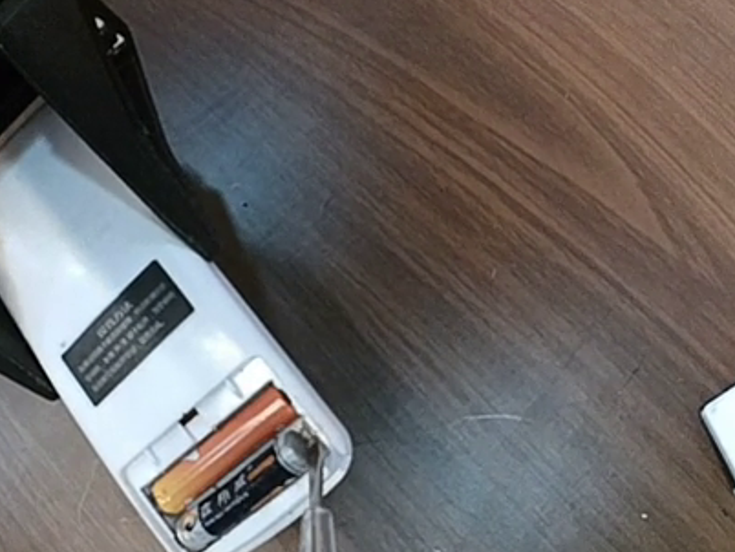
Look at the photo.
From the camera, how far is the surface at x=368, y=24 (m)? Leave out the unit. 0.236
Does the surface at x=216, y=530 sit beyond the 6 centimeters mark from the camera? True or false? True
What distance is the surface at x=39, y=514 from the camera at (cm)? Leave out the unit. 17.7
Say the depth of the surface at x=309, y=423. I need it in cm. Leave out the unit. 13.6
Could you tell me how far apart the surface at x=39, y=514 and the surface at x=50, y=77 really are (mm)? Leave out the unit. 144
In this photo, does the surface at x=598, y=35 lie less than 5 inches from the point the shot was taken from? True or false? False
